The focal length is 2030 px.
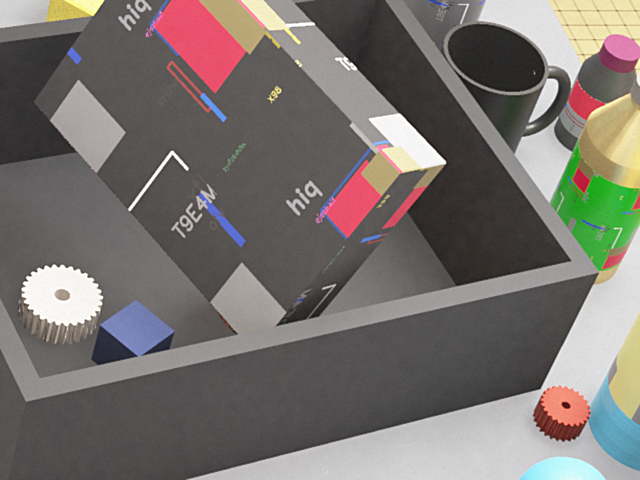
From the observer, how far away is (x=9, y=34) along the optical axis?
4.392 ft

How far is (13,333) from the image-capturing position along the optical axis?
1162 millimetres

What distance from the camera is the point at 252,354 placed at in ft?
3.940

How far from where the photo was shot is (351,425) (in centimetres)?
131.8

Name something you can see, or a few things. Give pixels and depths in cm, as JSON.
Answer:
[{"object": "bottle", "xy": [598, 85], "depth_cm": 154.4}, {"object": "gear", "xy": [561, 413], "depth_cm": 136.7}]

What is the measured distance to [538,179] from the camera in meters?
1.556

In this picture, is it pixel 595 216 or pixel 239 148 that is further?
pixel 595 216

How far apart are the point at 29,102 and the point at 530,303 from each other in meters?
0.368

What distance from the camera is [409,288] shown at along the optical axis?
4.708ft

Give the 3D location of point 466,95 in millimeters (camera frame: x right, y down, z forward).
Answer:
(102, -100, 1412)

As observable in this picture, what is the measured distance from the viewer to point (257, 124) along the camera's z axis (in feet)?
4.035

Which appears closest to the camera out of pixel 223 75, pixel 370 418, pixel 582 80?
pixel 223 75

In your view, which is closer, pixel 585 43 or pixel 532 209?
pixel 532 209

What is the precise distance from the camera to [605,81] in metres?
1.542

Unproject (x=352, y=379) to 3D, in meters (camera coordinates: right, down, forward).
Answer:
(0.020, 0.088, 1.275)

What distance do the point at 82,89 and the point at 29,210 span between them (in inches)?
5.31

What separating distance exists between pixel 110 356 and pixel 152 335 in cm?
3.1

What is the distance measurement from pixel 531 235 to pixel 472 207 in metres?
0.069
